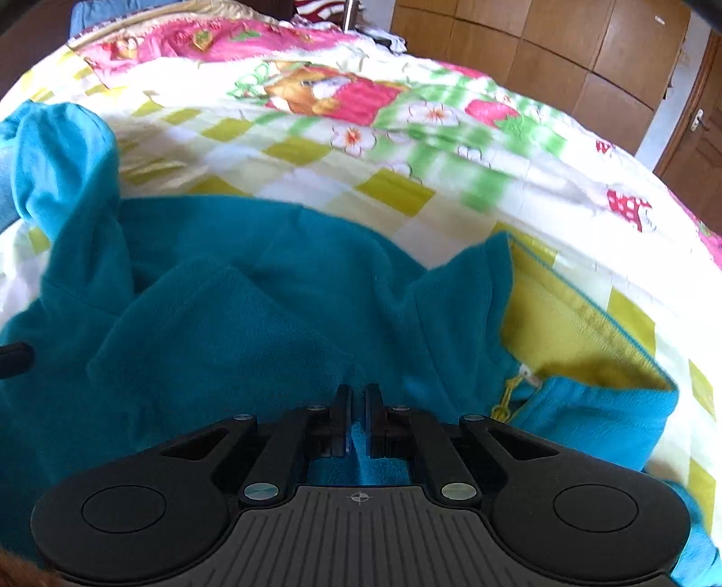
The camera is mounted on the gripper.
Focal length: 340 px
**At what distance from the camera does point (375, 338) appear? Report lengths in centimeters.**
17.1 cm.

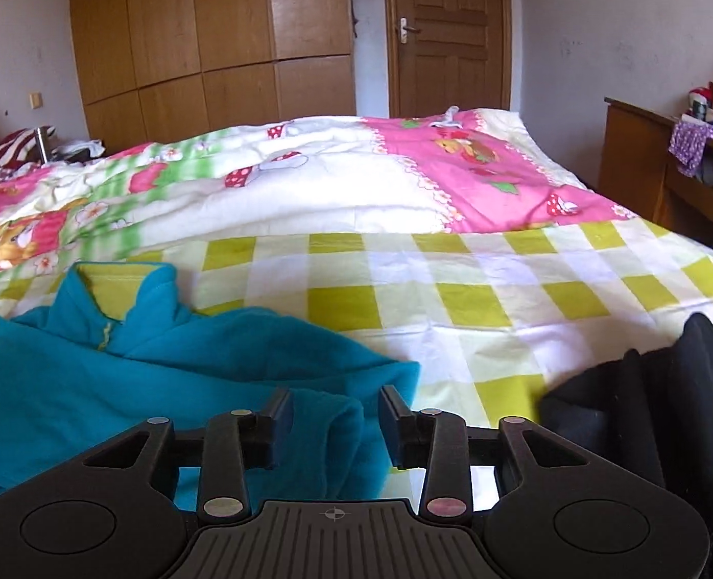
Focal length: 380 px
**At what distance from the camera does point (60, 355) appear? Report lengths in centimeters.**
23.9 cm.

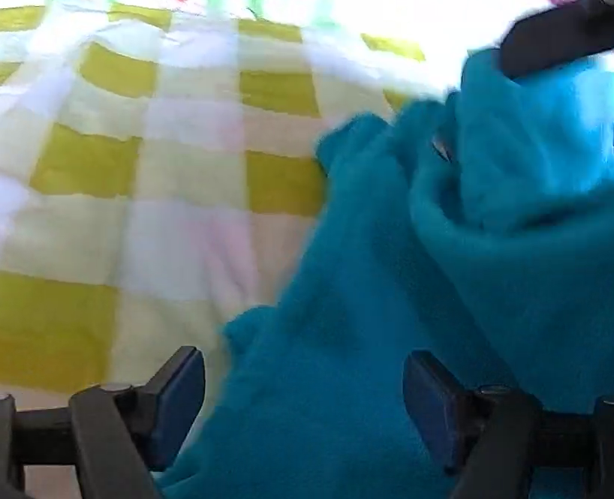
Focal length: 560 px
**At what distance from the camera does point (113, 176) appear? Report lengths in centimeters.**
25.8 cm.

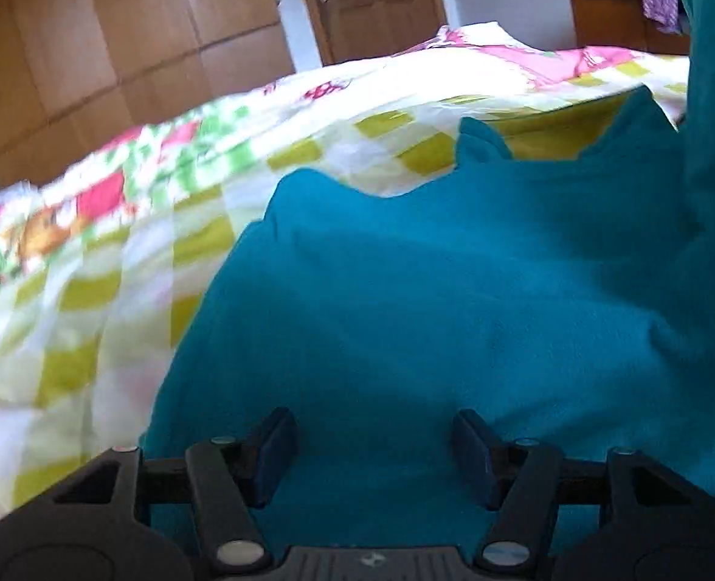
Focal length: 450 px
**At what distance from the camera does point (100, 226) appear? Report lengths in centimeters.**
46.4 cm.

